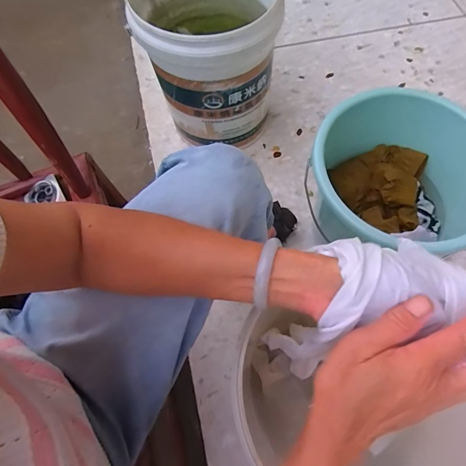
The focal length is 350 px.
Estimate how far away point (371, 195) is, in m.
0.692
